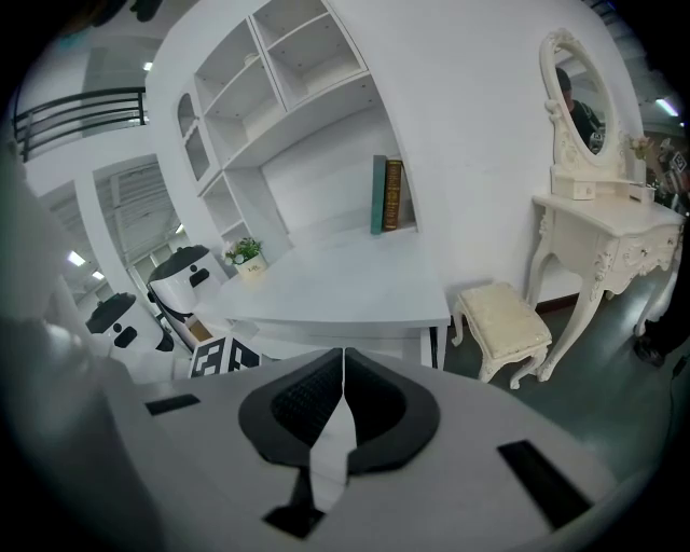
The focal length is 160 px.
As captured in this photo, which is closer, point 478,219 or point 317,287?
point 317,287

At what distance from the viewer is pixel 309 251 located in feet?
2.318

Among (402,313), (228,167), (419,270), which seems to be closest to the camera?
(402,313)

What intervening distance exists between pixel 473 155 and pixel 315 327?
832 mm

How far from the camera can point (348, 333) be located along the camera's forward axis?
0.379 m

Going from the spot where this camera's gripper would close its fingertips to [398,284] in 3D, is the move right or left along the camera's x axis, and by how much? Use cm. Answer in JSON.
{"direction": "right", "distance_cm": 10.6}

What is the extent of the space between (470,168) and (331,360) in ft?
2.691

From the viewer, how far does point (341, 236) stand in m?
0.741

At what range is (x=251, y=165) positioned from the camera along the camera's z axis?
684 mm

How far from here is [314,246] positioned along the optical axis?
0.761m

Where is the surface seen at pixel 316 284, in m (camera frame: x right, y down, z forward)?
(-0.077, 0.030, 0.418)

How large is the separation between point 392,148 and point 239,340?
2.550 feet

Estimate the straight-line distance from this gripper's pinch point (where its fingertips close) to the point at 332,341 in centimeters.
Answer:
31.2

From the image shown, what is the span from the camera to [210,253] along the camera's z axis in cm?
107.6

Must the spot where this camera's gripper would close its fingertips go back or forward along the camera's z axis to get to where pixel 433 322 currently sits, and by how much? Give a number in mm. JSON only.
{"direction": "forward", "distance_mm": 99}

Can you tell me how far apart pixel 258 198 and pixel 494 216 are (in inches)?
44.78

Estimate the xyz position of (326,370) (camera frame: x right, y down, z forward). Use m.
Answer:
(-0.010, 0.051, 0.077)

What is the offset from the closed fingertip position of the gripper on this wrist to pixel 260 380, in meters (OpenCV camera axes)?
(-0.030, -0.007, -0.048)

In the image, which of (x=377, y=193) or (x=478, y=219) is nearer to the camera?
(x=377, y=193)

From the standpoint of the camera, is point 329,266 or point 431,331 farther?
point 329,266

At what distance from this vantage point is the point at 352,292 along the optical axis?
330mm

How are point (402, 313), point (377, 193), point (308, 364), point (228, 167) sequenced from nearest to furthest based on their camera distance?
point (308, 364) → point (402, 313) → point (377, 193) → point (228, 167)

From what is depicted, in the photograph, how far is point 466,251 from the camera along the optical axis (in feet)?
2.259

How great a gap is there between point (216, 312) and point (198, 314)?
237 millimetres

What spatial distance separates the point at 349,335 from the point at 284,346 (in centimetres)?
20.0

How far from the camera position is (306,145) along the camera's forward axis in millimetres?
641

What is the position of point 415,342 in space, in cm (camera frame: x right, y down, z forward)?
(14.4, 14.5, 31.0)
